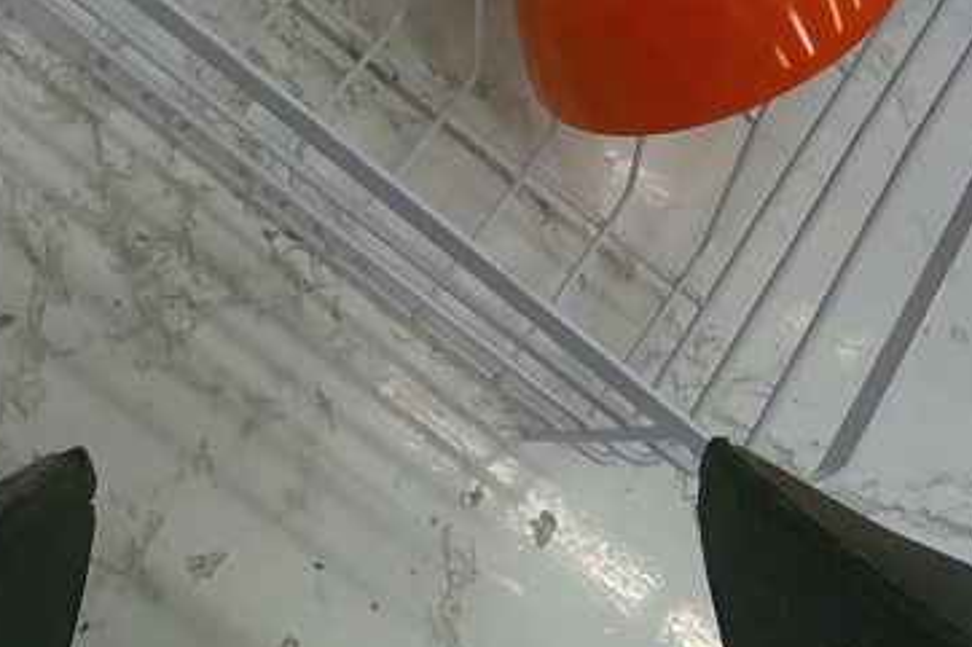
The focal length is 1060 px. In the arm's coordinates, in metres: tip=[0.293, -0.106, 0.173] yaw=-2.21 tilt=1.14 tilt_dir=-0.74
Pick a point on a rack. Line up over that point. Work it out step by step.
Rack: pixel (336, 205)
Going straight down, the gripper lands at: (280, 542)
Error right in the picture ≈ 0.015 m
Error up in the picture ≈ 0.104 m
Picture right, in the arm's axes = (cos(yaw), sin(yaw)) = (cos(-2.21), sin(-2.21)) = (-0.597, -0.803)
Picture up, in the arm's axes = (-sin(yaw), cos(yaw)) = (0.803, -0.597)
Move = error right × picture right + error up × picture up = 0.015 × (-0.597, -0.803) + 0.104 × (0.803, -0.597) = (0.075, -0.074) m
New position = tip + move = (0.293, -0.106) + (0.075, -0.074) = (0.368, -0.180) m
Distance to move = √(0.075² + (-0.074)²) = 0.105 m
Already lined up (within 0.02 m)? 0.105 ≥ 0.02, so no
